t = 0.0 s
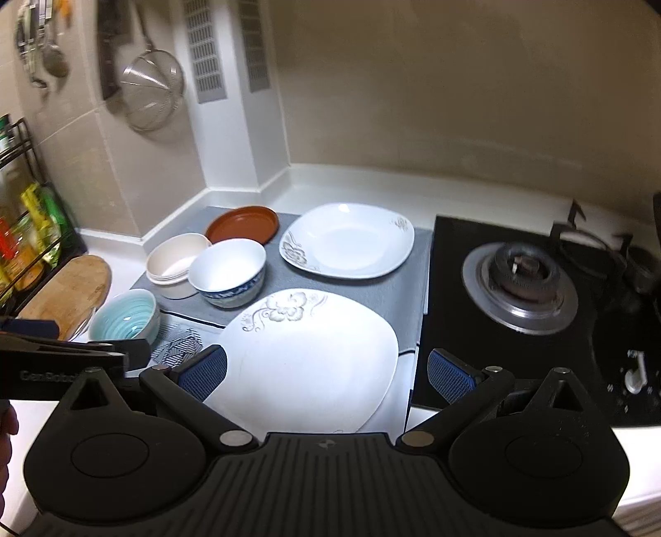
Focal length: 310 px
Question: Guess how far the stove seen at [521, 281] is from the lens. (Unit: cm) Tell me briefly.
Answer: It's roughly 36.3 centimetres from the lens.

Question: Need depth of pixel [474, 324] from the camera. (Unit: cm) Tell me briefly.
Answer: It's about 35.8 centimetres away.

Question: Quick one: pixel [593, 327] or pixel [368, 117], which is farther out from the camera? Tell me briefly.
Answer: Looks like pixel [368, 117].

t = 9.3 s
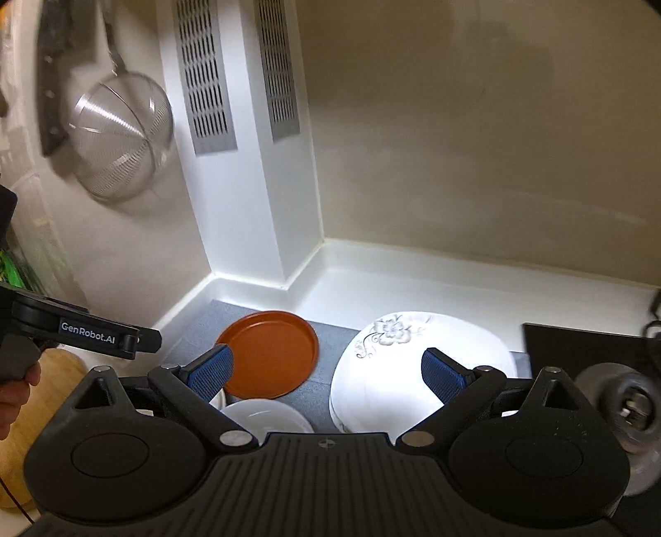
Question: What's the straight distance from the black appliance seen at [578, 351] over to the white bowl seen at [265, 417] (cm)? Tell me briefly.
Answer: My estimate is 43.4 centimetres.

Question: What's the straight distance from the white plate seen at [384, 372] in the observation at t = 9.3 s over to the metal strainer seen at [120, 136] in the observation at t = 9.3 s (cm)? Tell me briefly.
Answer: Approximately 43.8 centimetres.

